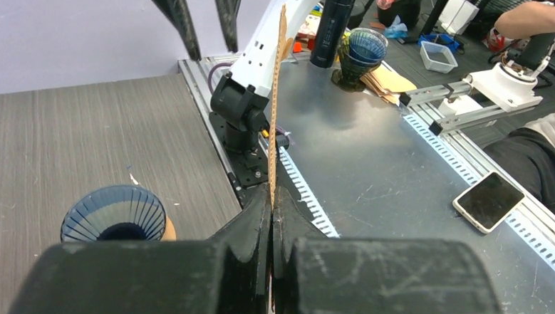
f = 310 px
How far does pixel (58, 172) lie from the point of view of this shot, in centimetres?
Roughly 50.3 centimetres
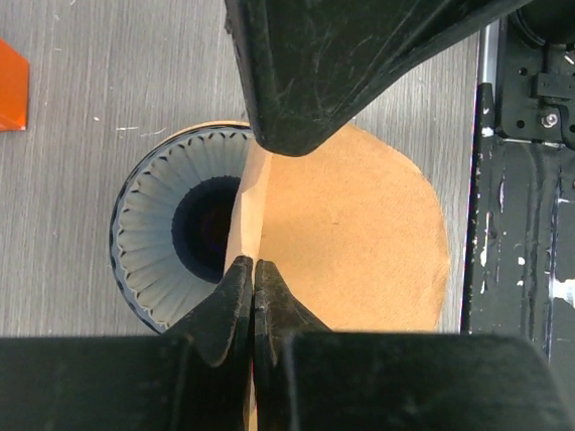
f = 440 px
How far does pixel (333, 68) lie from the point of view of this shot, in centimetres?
Roughly 7.1 centimetres
